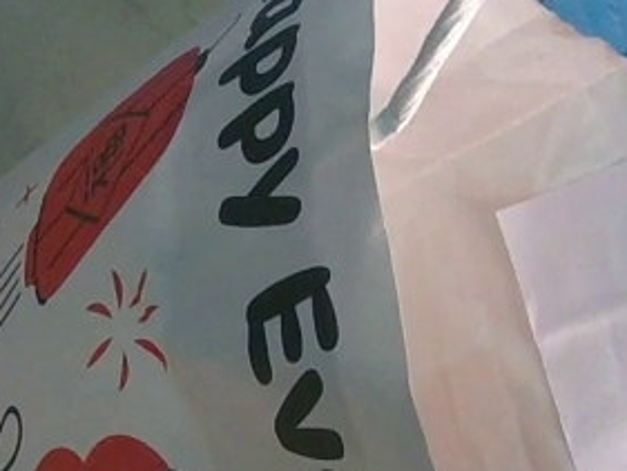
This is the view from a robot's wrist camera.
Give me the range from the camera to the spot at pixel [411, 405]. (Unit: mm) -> 105 mm.
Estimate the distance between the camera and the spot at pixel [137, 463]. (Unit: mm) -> 146 mm.
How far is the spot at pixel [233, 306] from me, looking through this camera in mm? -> 130 mm.
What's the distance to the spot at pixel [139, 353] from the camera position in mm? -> 147 mm.
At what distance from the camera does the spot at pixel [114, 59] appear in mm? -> 483 mm.
